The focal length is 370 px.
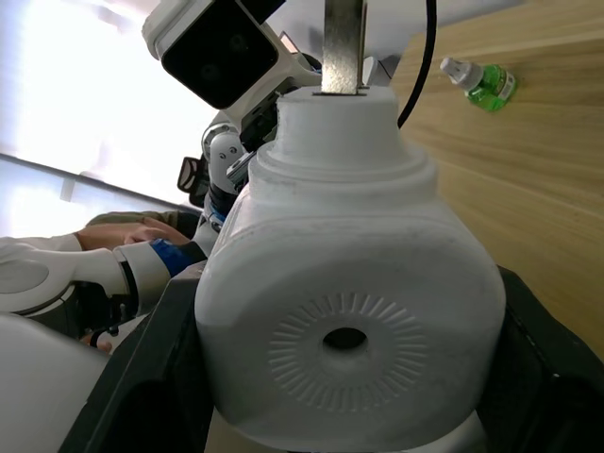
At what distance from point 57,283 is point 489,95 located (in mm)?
437

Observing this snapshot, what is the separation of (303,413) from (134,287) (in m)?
0.26

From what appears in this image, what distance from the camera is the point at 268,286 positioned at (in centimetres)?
6.1

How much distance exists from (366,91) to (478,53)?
1.563 ft

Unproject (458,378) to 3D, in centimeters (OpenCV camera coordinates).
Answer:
(3.0, 3.0, 7.1)

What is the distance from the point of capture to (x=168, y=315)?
69 mm

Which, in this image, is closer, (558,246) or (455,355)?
(455,355)

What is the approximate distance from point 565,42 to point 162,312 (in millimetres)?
425

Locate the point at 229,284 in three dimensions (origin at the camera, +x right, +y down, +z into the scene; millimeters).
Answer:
(-12, 10, 62)

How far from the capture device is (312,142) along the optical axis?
0.07 metres

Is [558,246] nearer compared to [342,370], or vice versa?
[342,370]

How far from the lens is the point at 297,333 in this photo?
0.07 m

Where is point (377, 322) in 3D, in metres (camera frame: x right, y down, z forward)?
(0.013, 0.018, 0.067)

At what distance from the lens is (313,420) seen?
0.08 m

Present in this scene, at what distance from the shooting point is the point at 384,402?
7.4 centimetres

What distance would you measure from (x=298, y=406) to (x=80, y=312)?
0.27 m

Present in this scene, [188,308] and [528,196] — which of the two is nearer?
[188,308]

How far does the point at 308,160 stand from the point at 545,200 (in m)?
0.31

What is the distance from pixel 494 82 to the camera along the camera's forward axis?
0.38 m

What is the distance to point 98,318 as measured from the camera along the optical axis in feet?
0.95

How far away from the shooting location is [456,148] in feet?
1.45
